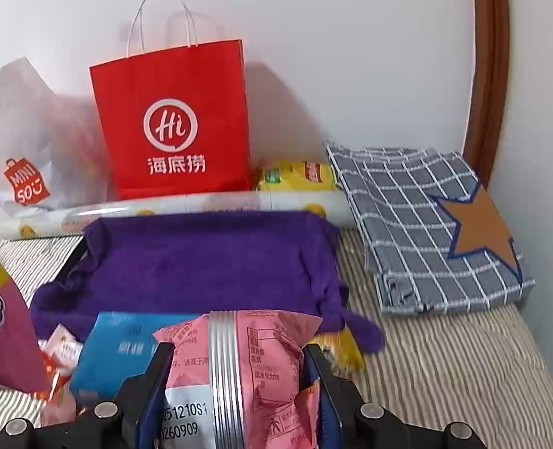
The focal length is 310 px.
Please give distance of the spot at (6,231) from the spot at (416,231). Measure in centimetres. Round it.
69 centimetres
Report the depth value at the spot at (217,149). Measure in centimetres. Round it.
45 centimetres
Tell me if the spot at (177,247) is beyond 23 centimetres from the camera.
Yes
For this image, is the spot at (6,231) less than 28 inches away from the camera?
Yes
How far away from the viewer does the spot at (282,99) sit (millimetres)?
529 millimetres
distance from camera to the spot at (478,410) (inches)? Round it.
9 inches
